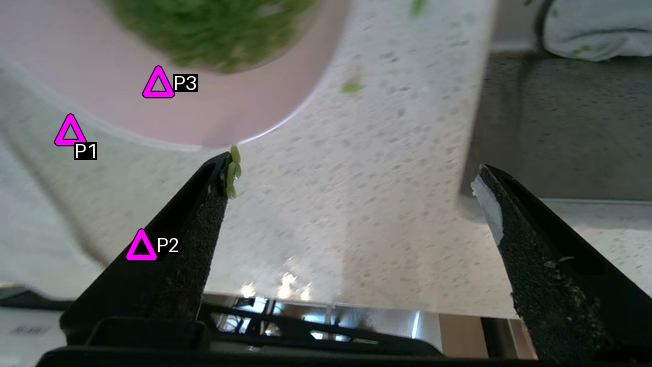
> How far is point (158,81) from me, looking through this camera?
14.0 cm
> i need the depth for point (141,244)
7.8 cm
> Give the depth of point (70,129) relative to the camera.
17.6 cm
